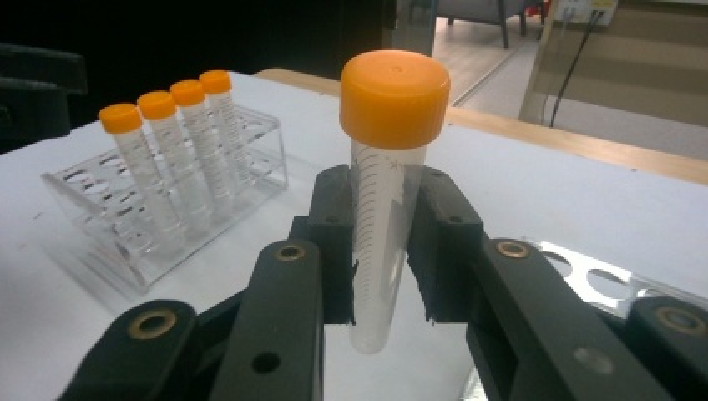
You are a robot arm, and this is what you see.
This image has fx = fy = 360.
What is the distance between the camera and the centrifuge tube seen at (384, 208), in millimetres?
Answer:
The centrifuge tube seen at (384, 208) sits about 81 millimetres away.
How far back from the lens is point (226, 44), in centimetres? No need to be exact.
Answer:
It's roughly 120 centimetres from the lens.
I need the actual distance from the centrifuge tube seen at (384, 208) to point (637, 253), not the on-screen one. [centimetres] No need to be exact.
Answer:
roughly 30 centimetres
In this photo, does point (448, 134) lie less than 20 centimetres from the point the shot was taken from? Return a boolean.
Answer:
False
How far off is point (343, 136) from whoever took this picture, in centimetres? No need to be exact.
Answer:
44 centimetres, roughly.
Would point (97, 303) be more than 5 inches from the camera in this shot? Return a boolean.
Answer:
True
